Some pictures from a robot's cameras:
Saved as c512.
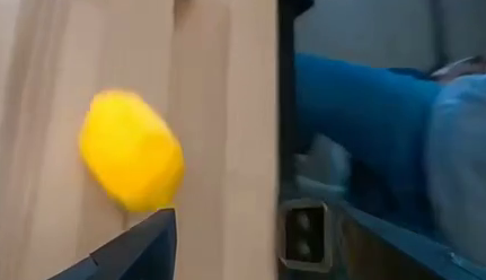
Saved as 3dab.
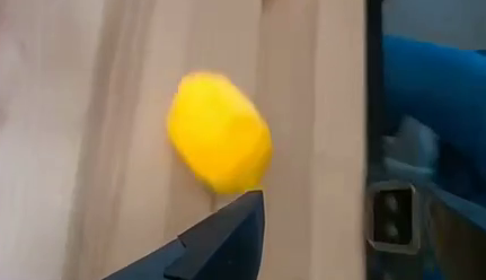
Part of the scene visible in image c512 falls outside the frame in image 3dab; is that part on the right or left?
right
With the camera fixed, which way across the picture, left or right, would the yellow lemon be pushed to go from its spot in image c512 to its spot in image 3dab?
right
